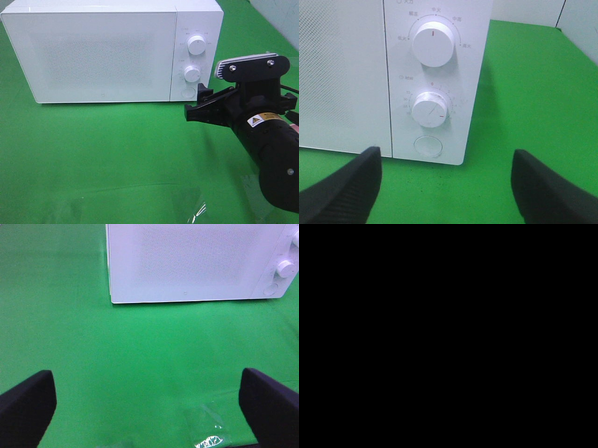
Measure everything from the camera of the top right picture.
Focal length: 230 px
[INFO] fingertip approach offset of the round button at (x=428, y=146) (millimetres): 150
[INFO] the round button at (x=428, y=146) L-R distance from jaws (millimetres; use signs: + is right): -22
